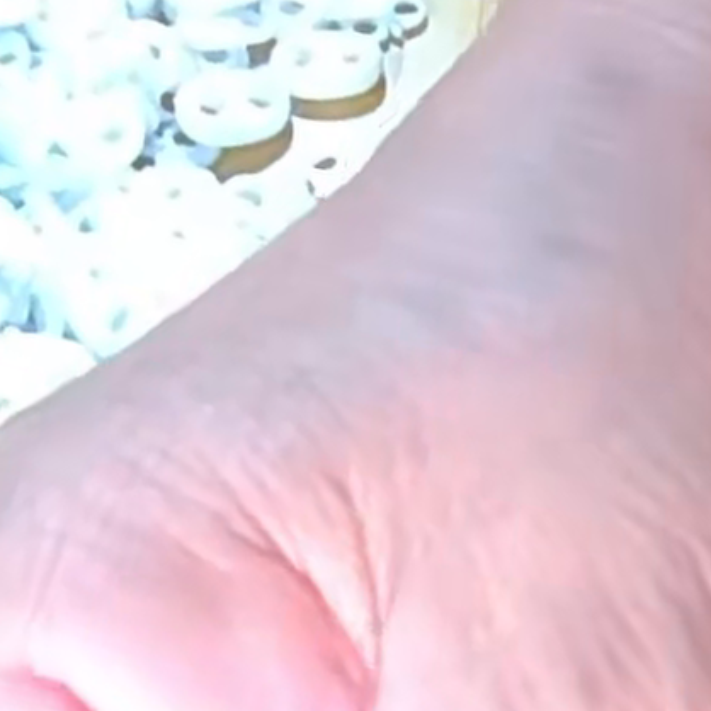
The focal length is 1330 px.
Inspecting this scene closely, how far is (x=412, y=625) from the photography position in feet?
0.293

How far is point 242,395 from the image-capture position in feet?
0.304

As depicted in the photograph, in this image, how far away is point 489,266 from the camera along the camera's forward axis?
98 mm

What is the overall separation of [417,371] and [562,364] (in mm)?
10

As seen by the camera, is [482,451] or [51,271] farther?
[51,271]

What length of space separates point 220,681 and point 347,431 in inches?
0.70

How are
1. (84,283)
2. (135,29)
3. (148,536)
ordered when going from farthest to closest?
(135,29) > (84,283) > (148,536)

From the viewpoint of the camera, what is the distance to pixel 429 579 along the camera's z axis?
90mm

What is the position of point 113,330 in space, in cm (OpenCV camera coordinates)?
(-4.0, -0.4, 22.3)

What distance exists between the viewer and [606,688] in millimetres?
87

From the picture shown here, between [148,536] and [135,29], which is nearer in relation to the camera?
[148,536]

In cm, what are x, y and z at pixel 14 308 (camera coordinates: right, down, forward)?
(-5.6, -0.8, 22.3)

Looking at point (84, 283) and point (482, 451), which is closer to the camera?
point (482, 451)

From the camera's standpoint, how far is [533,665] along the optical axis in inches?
3.46

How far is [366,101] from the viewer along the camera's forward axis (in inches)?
10.21

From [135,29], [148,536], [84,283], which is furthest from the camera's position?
[135,29]

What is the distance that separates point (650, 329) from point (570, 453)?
0.041ft

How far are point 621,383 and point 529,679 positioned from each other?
21 millimetres

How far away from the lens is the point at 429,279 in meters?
0.098

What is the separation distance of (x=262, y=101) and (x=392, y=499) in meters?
0.176

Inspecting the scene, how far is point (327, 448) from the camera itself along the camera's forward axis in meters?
0.091

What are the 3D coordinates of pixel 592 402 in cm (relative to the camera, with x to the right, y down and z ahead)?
(1.7, 0.3, 9.3)
